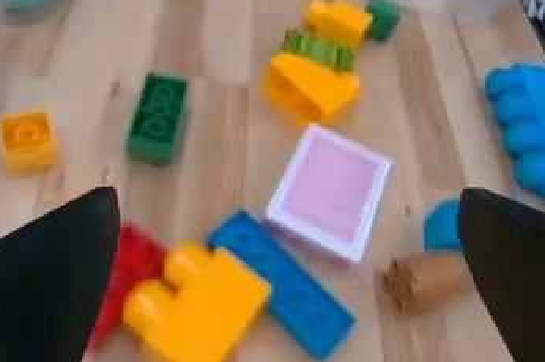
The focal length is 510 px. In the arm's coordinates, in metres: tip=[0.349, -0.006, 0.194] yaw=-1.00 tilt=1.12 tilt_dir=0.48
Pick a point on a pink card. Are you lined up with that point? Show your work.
Pink card: at (328, 189)
Going straight down, the gripper lands: below the image
Error right in the image ≈ 0.075 m
Error up in the image ≈ 0.145 m
Image right, in the arm's axes = (cos(yaw), sin(yaw)) = (cos(-1.00), sin(-1.00)) = (0.540, -0.841)
Image up, in the arm's axes = (-sin(yaw), cos(yaw)) = (0.841, 0.540)
Move = error right × image right + error up × image up = 0.075 × (0.540, -0.841) + 0.145 × (0.841, 0.540) = (0.162, 0.015) m
Target = tip + move = (0.349, -0.006) + (0.162, 0.015) = (0.511, 0.009) m
Length of the move = √(0.162² + 0.015²) = 0.163 m
Lined up (within 0.02 m)? 0.163 ≥ 0.02, so no
